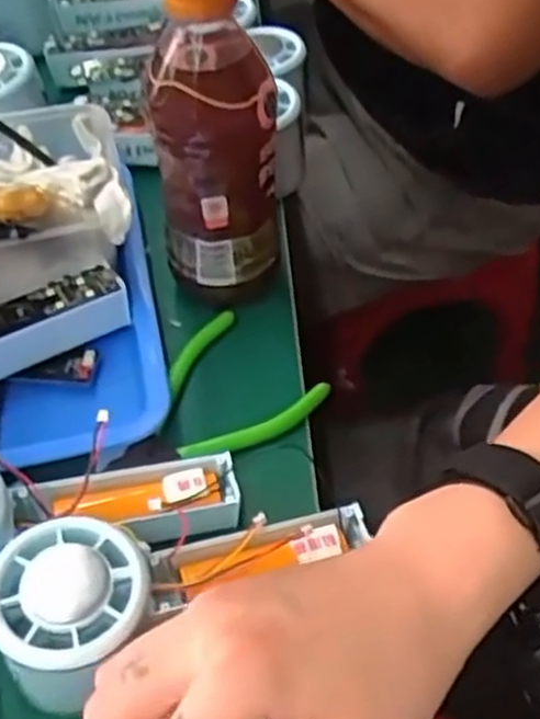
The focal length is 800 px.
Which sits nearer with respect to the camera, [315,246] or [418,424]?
[418,424]

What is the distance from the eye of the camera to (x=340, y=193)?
2.326 ft

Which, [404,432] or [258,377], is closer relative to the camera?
[258,377]

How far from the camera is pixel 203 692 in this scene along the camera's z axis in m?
0.242

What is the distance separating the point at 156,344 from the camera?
419 mm

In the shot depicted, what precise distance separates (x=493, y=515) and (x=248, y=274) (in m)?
0.191

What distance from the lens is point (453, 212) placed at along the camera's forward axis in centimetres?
75.0

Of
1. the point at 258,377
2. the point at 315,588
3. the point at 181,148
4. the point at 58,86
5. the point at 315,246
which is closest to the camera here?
the point at 315,588

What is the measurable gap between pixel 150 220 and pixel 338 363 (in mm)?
524

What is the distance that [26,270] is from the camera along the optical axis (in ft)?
1.404

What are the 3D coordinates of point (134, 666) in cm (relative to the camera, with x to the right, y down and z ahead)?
(-4.3, 9.8, 26.1)

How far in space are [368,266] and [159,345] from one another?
370 millimetres

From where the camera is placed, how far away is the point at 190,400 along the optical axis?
0.422 m

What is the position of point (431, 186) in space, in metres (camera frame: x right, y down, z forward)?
(0.151, -0.162, 0.736)

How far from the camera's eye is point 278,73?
0.502m

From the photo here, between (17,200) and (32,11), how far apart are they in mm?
284

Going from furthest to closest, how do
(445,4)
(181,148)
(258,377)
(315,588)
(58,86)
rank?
(58,86) → (445,4) → (258,377) → (181,148) → (315,588)

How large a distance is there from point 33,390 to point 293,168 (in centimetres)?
21.0

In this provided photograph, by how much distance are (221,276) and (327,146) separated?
0.383 metres

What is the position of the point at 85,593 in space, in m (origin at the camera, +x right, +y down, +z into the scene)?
(-0.066, 0.084, 0.294)

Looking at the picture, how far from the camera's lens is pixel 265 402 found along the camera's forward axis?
1.428 feet

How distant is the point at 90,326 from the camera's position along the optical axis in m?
0.418
